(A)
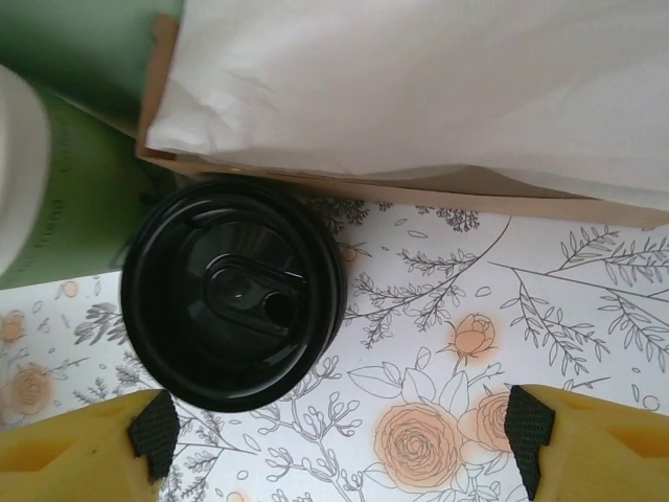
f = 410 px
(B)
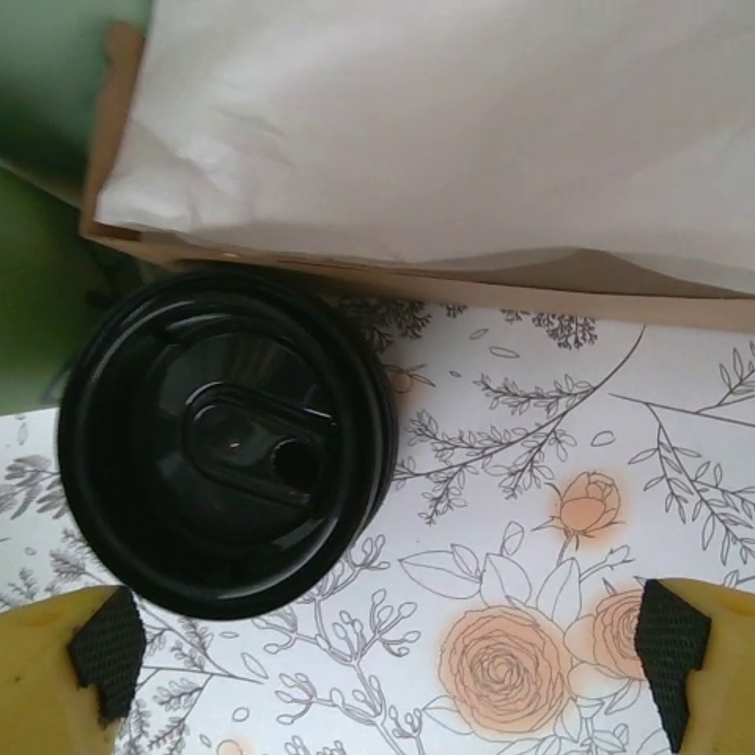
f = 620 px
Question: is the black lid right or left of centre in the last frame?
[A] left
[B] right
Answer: [A]

